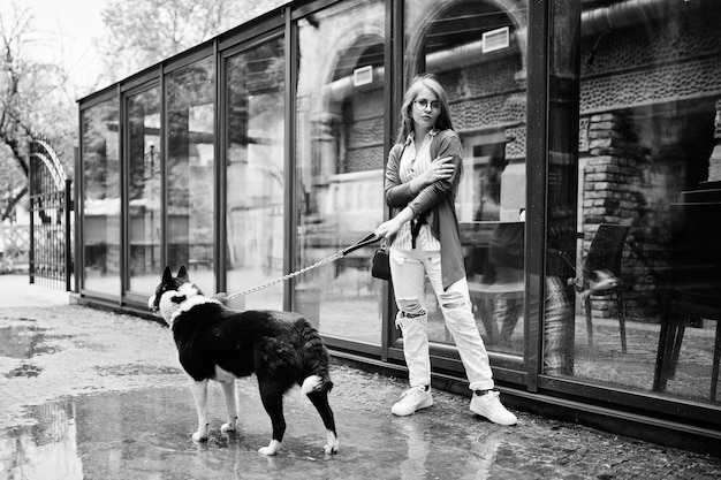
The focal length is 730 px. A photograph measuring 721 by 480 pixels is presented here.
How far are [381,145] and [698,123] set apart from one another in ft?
9.18

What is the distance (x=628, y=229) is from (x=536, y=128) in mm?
1687

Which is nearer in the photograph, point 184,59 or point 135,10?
point 184,59

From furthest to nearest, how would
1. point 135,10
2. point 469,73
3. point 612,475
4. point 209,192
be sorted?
point 135,10, point 209,192, point 469,73, point 612,475

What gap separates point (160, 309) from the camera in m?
4.27

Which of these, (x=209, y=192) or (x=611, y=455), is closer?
(x=611, y=455)

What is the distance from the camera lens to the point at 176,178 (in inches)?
372

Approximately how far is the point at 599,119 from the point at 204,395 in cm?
399

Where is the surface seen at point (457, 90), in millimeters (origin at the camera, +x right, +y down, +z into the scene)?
(1020, -1568, 7621)

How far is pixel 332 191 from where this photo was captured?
717 centimetres

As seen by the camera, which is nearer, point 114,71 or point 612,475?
point 612,475

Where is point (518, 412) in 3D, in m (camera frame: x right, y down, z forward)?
(1.05, 1.15, 4.83)

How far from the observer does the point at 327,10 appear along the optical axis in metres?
6.75

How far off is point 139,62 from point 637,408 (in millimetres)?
25695

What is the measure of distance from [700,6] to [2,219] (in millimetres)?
27689

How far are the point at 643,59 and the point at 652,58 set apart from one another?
83 mm

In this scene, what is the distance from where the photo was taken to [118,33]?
1049 inches

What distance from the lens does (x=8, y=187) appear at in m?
31.9

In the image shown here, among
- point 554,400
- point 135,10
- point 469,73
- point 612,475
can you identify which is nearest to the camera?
point 612,475

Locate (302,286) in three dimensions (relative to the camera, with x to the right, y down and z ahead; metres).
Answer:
(-0.58, 0.46, 7.24)

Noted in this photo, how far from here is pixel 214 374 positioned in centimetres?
405

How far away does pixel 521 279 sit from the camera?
5379 millimetres

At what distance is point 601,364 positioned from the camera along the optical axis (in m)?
5.05
